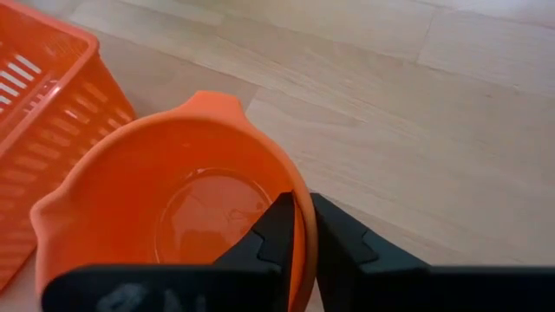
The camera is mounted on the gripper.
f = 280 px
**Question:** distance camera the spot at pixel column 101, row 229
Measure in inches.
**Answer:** Somewhere near 4.1 inches.

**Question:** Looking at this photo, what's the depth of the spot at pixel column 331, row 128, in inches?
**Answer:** The depth is 6.2 inches.

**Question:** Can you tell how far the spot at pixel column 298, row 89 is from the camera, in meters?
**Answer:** It's 0.170 meters away.

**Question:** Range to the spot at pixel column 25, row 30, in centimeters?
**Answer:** Depth: 15.8 centimeters.

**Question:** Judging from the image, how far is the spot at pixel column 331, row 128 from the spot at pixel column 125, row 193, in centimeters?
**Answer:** Close to 10.6 centimeters.

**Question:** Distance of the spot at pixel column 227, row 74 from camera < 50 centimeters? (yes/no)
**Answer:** Yes

